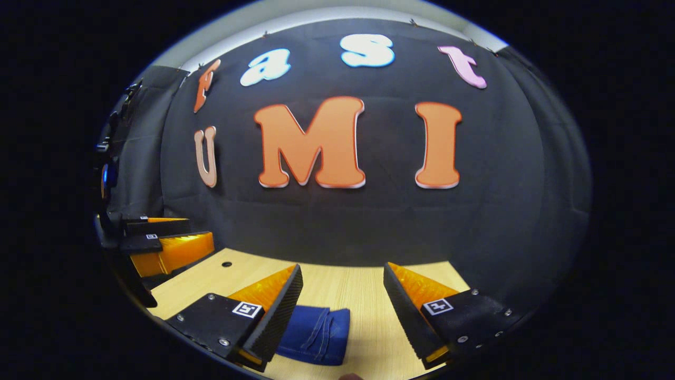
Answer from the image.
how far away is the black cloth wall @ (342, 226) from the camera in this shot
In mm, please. around 558 mm
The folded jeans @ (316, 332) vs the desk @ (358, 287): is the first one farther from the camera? no
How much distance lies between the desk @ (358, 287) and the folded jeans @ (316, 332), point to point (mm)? around 253 mm
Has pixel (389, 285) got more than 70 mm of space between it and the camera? yes
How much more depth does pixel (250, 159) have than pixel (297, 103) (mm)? around 99 mm
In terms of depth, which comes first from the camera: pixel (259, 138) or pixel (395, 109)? pixel (395, 109)
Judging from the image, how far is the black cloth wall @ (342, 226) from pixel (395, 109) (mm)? around 447 mm
